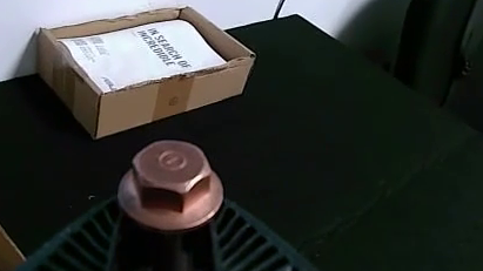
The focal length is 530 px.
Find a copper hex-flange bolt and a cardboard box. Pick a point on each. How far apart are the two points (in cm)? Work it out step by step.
Copper hex-flange bolt: pixel (170, 190), depth: about 10.6 cm
Cardboard box: pixel (106, 114), depth: about 44.9 cm
Gap across the image: about 9.0 cm
Depth gap = 44.9 - 10.6 = 34.3 cm
Straight-line distance = sqrt(gap across the image^2 + depth gap^2) = sqrt(9.0^2 + 34.3^2) = 35.5 cm
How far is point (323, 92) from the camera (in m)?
0.622
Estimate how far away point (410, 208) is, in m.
0.492
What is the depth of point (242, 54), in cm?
54.3
